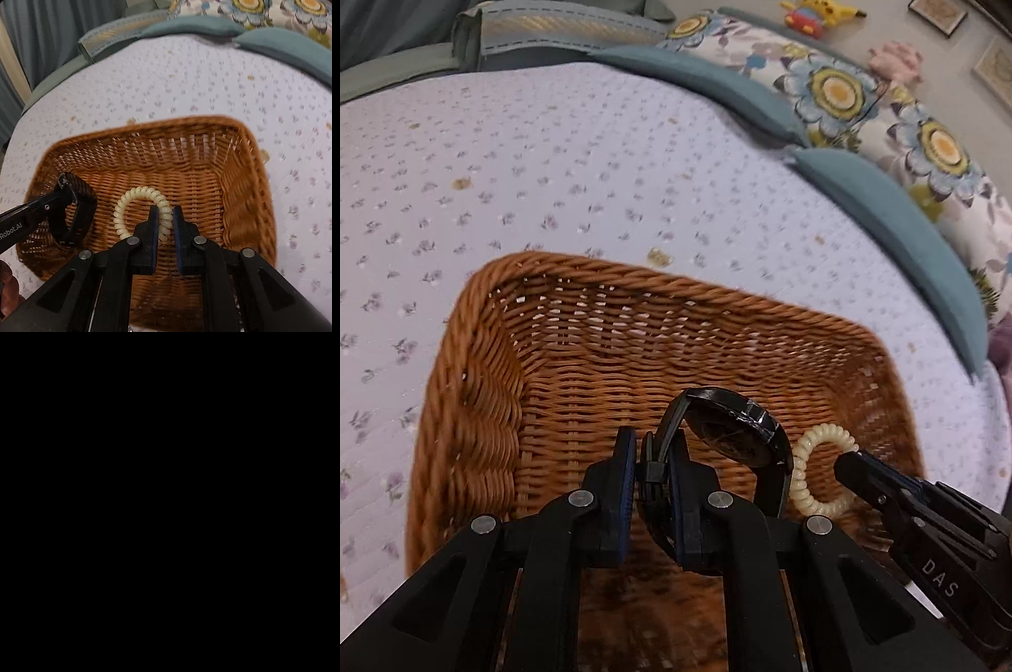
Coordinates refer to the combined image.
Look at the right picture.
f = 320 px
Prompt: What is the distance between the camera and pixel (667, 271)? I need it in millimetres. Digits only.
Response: 259

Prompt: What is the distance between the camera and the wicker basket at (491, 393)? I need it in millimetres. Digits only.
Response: 119

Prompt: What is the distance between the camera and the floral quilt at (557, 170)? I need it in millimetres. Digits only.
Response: 287

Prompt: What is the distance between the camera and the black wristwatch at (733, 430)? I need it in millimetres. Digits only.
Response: 116

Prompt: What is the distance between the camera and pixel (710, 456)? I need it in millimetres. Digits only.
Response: 169

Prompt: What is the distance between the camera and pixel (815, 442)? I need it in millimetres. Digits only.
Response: 152

